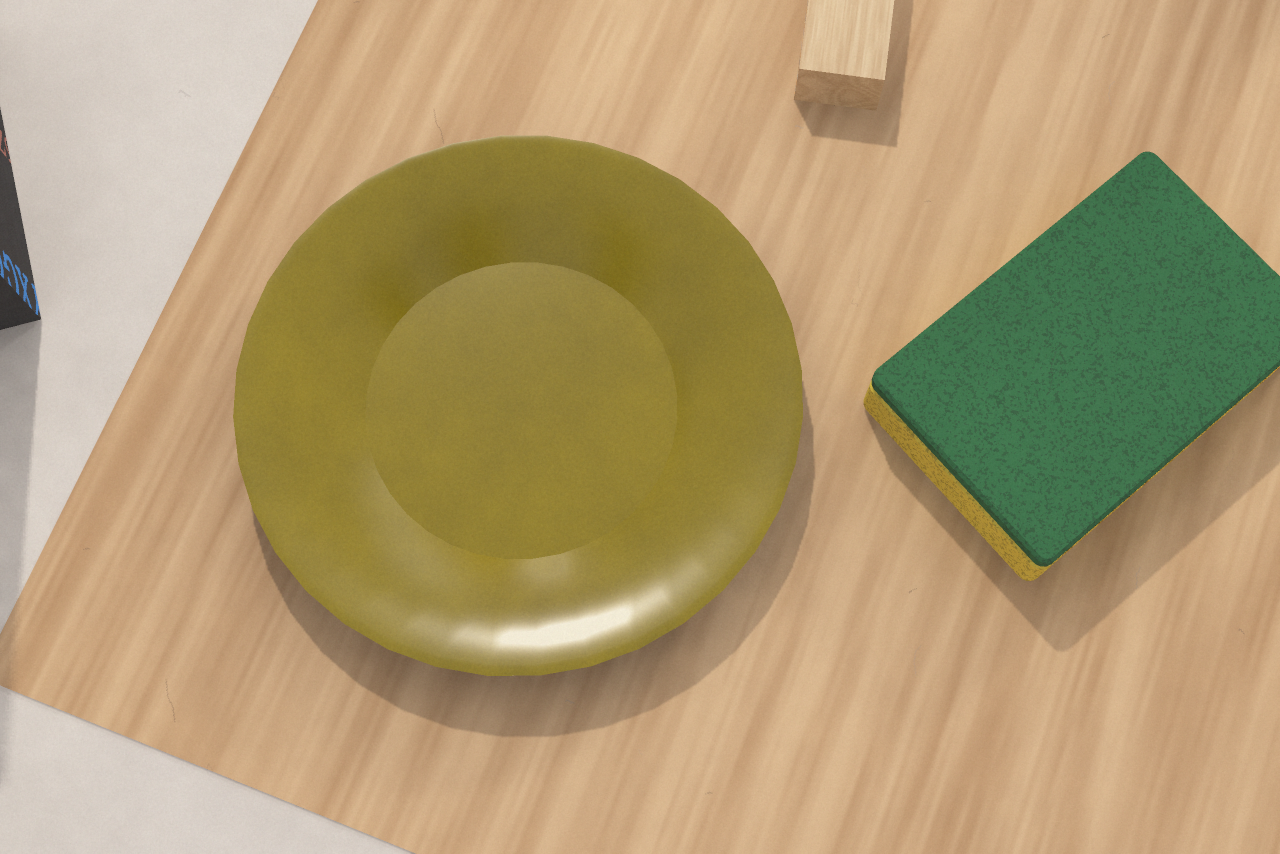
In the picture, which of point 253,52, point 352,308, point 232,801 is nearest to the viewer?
point 232,801

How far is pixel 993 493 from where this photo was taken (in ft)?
1.531

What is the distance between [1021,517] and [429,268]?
181 millimetres

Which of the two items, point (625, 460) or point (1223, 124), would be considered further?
point (1223, 124)

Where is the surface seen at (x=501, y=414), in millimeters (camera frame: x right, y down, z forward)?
(-39, -4, 495)

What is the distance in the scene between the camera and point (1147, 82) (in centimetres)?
53.1

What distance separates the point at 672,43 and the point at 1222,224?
170 millimetres

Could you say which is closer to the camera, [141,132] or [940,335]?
[940,335]

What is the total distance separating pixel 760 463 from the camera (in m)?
0.480

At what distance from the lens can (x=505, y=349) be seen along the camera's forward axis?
501mm

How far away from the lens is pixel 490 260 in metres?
0.508

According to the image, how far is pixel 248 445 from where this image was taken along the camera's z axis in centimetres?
47.9

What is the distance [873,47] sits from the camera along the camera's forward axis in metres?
0.513

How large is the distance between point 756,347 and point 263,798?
182 millimetres

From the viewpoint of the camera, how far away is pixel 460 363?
1.639 ft

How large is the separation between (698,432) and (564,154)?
9.0 cm

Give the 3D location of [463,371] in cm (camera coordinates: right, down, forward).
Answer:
(-5.0, -1.6, 49.9)
